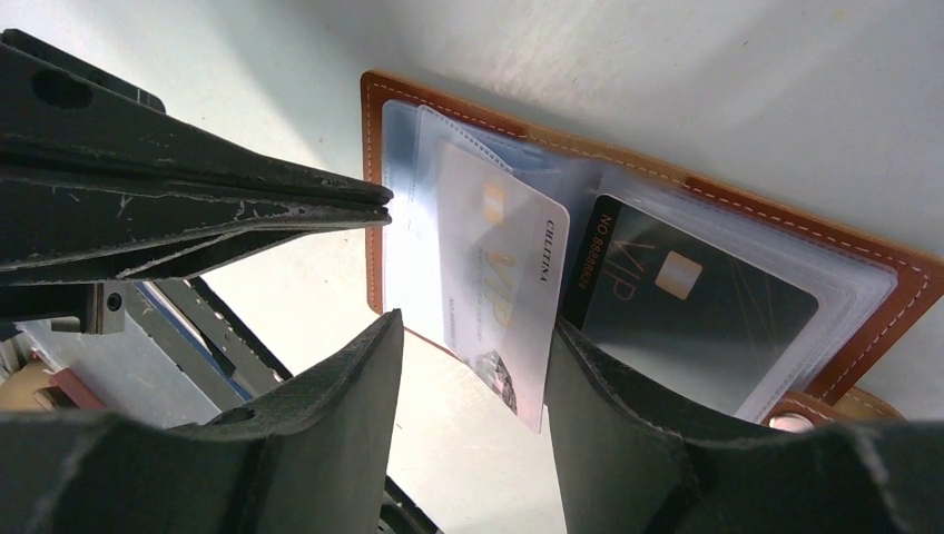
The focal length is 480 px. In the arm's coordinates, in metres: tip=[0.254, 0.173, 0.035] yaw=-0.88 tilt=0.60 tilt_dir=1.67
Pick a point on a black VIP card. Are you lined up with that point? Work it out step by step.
Black VIP card: pixel (699, 319)
Spot straight below the gripper: (476, 315)
Offset right in the image ≈ 0.061 m
Offset up in the image ≈ 0.021 m
Image right, in the arm's axes = (cos(yaw), sin(yaw)) = (cos(-0.88), sin(-0.88)) = (0.637, -0.771)
Image up, in the arm's axes = (-sin(yaw), cos(yaw)) = (0.771, 0.637)
Move = offset right · image right + offset up · image up = 0.061 · (0.637, -0.771) + 0.021 · (0.771, 0.637) = (0.055, -0.034) m
New position = tip + move = (0.254, 0.173) + (0.055, -0.034) = (0.309, 0.139) m
Length of the move = √(0.055² + (-0.034)²) = 0.065 m
Lined up (within 0.02 m)? 0.065 ≥ 0.02, so no
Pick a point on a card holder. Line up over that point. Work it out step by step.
Card holder: pixel (571, 167)
Spot straight below the gripper: (476, 315)
Offset right in the image ≈ 0.021 m
Offset up in the image ≈ 0.049 m
Image right, in the arm's axes = (cos(yaw), sin(yaw)) = (cos(-0.88), sin(-0.88)) = (0.637, -0.771)
Image up, in the arm's axes = (-sin(yaw), cos(yaw)) = (0.771, 0.637)
Move = offset right · image right + offset up · image up = 0.021 · (0.637, -0.771) + 0.049 · (0.771, 0.637) = (0.051, 0.015) m
New position = tip + move = (0.254, 0.173) + (0.051, 0.015) = (0.305, 0.188) m
Length of the move = √(0.051² + 0.015²) = 0.053 m
Lined up to begin with (within 0.02 m)? 0.053 ≥ 0.02, so no
